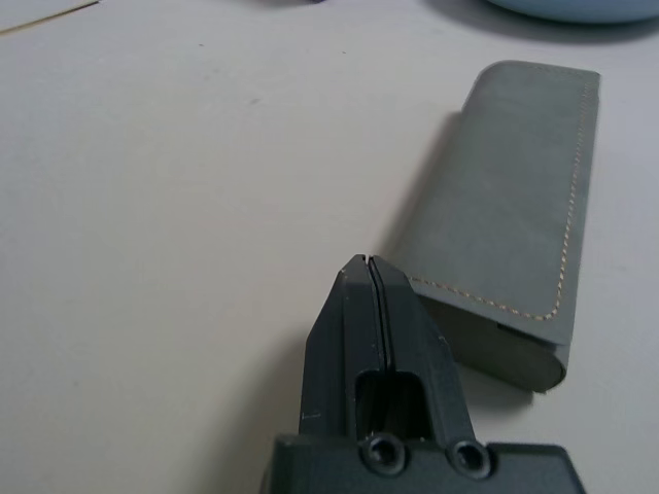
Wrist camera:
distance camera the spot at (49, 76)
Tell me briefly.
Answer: 28 cm, roughly.
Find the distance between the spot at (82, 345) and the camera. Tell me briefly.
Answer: 15 cm from the camera.
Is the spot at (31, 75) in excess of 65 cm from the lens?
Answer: no
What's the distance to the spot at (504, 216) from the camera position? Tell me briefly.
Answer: 14 cm.
